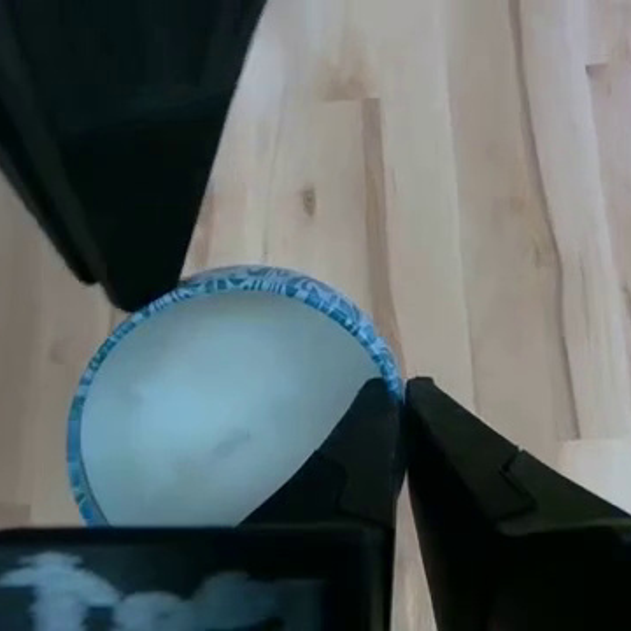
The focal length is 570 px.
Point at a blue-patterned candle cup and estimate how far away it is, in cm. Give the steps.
Position in the image: (225, 377)
Edges: (77, 501), (345, 297)
Apparent size = √((345 - 77)² + (501 - 297)²) = 337 px
Physical size ≈ 5.9 cm
Distance = focal length · physical size / apparent size = 570 · 5.9 / 337 = 10.0 cm
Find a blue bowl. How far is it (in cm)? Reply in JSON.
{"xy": [260, 279], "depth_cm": 10.4}
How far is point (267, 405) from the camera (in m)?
0.109
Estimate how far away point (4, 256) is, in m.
0.370
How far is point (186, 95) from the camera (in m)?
0.078
